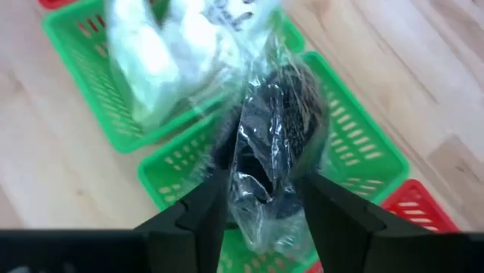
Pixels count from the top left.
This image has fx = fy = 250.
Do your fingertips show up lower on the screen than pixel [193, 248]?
no
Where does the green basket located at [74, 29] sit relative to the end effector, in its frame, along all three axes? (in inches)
left: 5.2, then up: 2.6, then forward: 3.8
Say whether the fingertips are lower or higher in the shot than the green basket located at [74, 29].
lower
